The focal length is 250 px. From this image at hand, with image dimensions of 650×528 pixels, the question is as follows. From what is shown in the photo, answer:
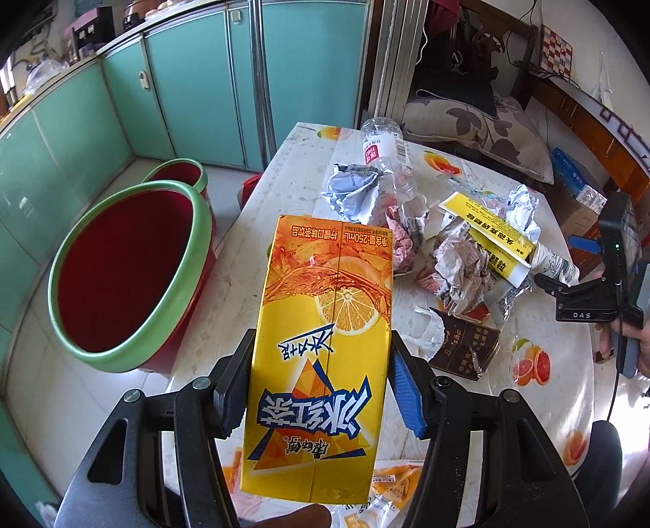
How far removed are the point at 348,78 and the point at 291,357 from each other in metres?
0.729

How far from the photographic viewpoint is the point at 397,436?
0.547ft

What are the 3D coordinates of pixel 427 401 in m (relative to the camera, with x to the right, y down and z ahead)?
(0.035, 0.044, 0.067)

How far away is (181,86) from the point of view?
2.181 ft

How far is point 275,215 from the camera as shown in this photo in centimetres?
28.2

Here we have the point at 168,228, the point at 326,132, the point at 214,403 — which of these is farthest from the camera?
the point at 326,132

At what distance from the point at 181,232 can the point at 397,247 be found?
0.309m

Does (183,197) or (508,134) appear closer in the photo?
(183,197)

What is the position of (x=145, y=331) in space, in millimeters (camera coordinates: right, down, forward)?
(-146, 54, 167)

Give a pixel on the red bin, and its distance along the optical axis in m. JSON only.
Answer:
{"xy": [129, 275], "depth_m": 0.335}

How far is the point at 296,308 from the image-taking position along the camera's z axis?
0.325 ft

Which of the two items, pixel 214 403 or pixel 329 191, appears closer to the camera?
pixel 214 403

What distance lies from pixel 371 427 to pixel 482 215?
0.779 feet

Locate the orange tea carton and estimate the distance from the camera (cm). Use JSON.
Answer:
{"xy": [320, 349], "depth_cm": 9.3}

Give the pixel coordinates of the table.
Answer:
(256, 291)

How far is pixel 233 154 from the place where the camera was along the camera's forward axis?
91.8 cm

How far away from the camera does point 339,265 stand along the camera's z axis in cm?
10.7

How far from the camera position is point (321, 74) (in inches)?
21.98

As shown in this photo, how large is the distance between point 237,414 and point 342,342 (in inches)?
1.92

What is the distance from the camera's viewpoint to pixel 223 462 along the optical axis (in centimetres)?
14.7
